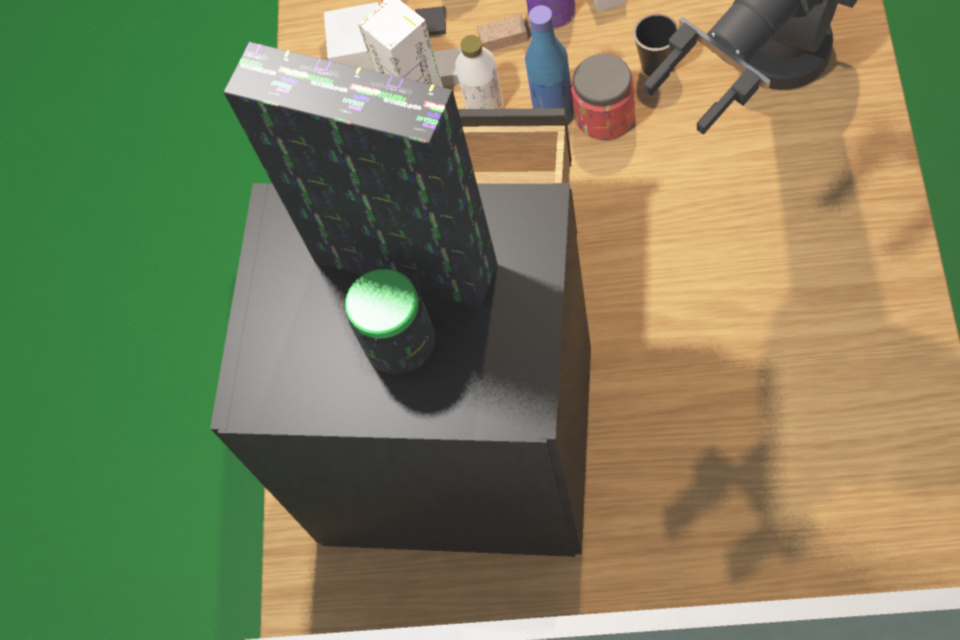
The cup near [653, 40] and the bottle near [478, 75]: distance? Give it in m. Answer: 0.28 m
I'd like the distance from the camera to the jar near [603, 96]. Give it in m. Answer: 1.77 m
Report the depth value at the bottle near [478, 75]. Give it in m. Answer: 1.80 m
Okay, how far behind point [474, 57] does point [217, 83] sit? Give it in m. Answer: 1.00 m
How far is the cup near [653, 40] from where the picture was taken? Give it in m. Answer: 1.88 m
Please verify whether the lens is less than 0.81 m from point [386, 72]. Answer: no
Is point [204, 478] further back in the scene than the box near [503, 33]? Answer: yes
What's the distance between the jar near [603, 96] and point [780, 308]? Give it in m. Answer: 0.38 m
